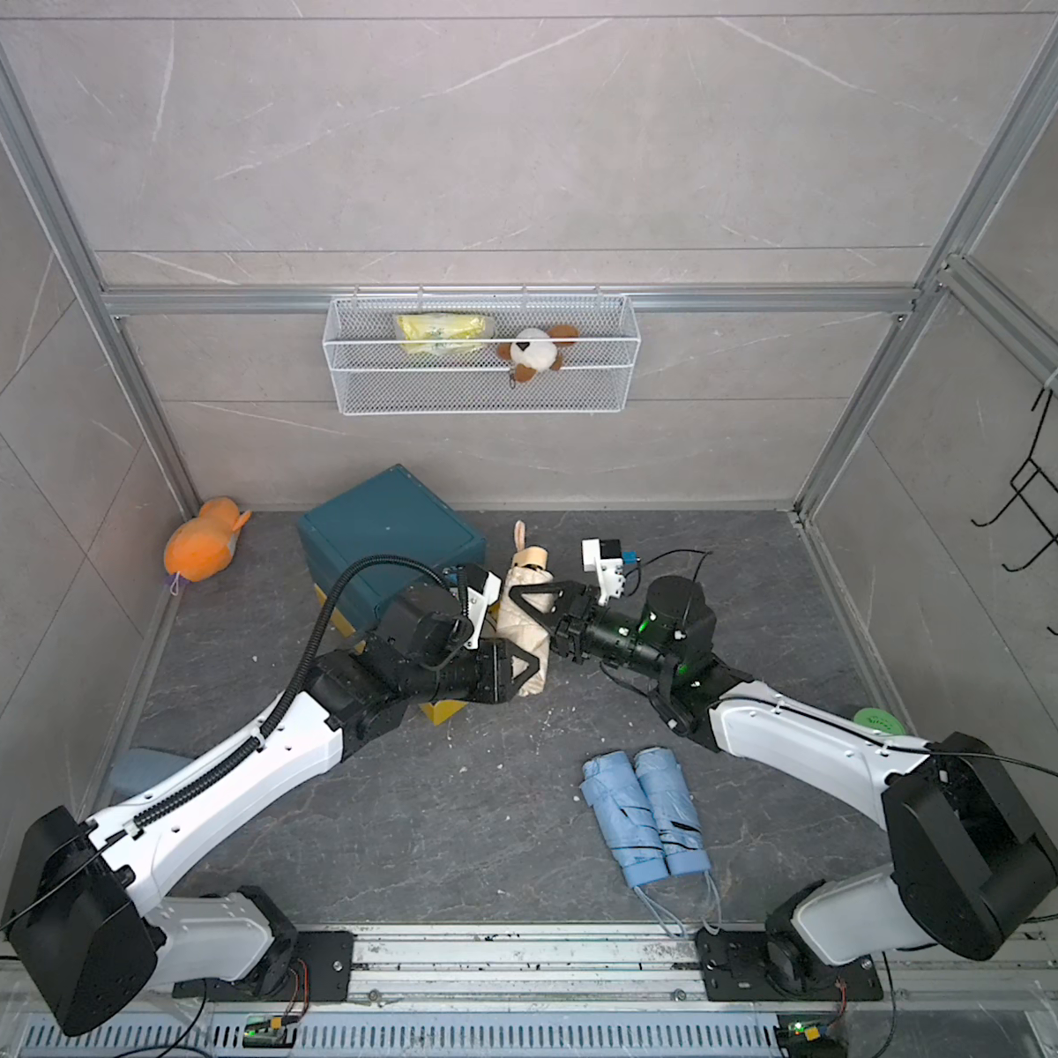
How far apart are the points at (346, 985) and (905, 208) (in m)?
1.21
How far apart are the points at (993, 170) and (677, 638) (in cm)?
74.3
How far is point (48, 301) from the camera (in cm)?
84.8
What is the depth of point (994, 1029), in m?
0.71
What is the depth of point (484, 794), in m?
0.89
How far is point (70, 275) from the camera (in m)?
0.89
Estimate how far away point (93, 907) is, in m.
0.39
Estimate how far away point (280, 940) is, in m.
0.65
